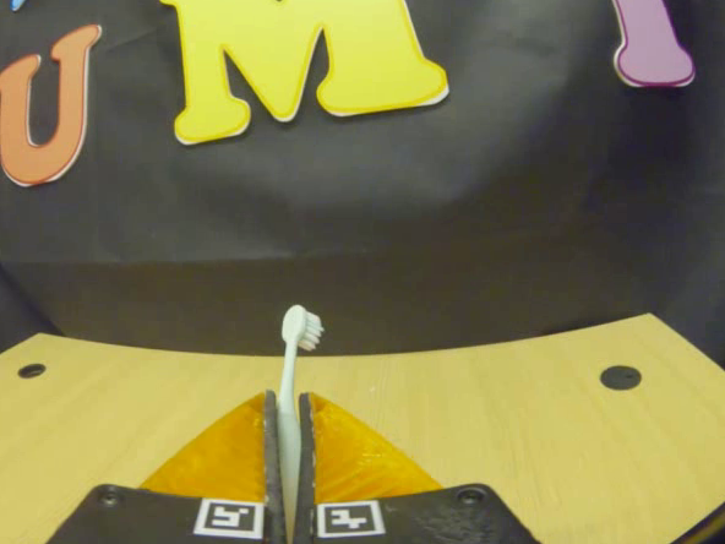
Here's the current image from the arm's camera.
Which sits further from the lens, the point at [555, 14] or the point at [97, 194]?
A: the point at [555, 14] B: the point at [97, 194]
B

Straight-line distance, the point at [555, 14] to the point at [156, 92]?
A: 333 millimeters B: 534 millimeters
B

whether the point at [513, 55] is farther from the viewer than the point at [25, 393]
A: No B: Yes
A

The point at [156, 92] and the point at [45, 357]: which of them is farther from the lens?
A: the point at [45, 357] B: the point at [156, 92]
A

